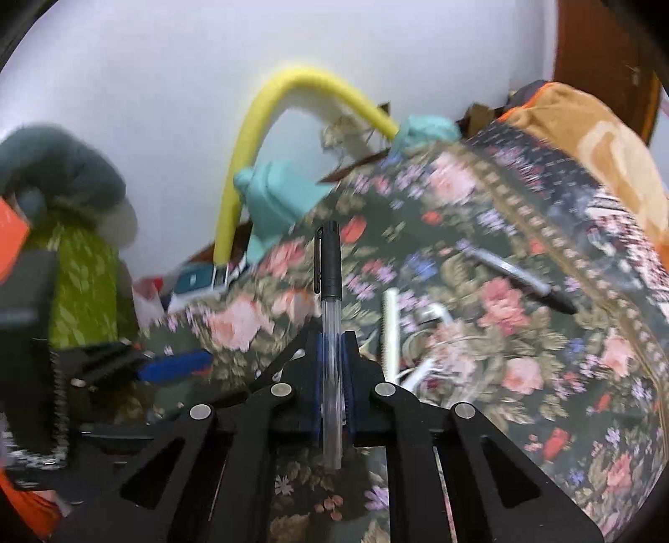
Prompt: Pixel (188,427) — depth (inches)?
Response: About 2.2 in.

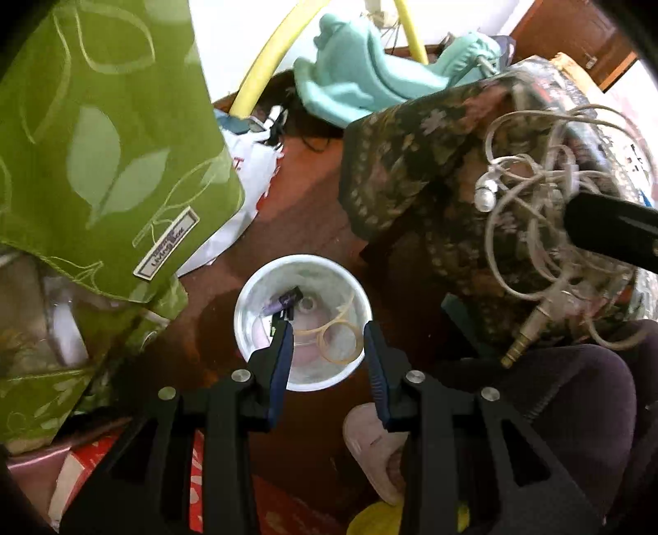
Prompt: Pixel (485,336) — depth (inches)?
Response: About 13.9 in.

